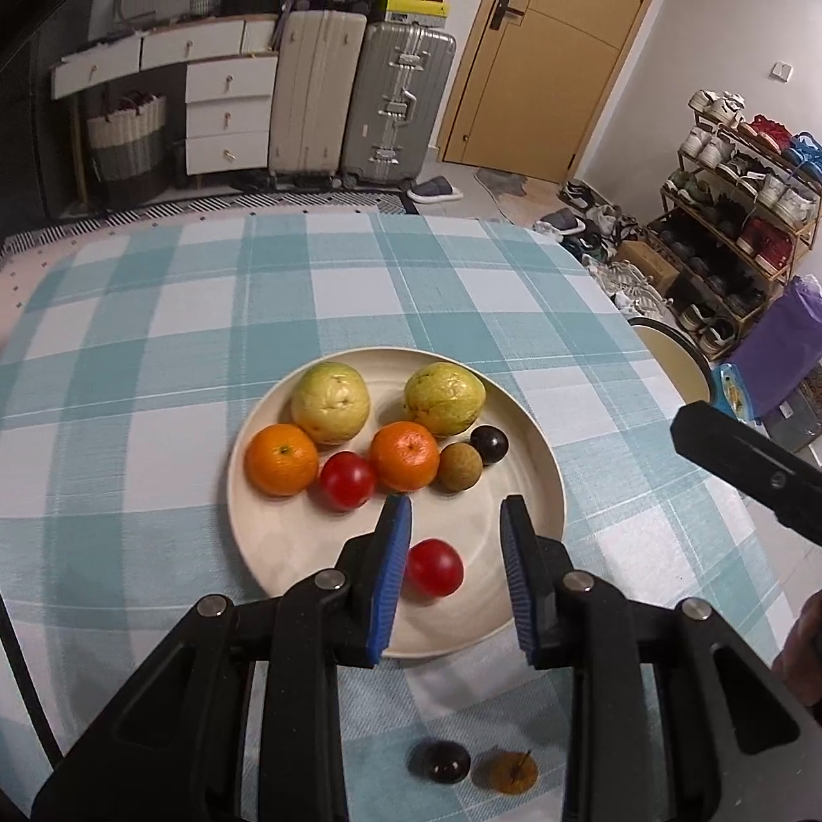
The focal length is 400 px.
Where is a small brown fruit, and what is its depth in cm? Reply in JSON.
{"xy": [459, 459], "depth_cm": 22.9}
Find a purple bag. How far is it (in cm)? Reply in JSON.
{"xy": [780, 340], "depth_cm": 104.5}
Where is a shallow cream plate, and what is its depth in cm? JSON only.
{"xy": [287, 538], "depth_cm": 19.5}
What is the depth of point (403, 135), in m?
1.291
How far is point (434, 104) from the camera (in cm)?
121.6
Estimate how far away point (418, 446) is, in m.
0.220
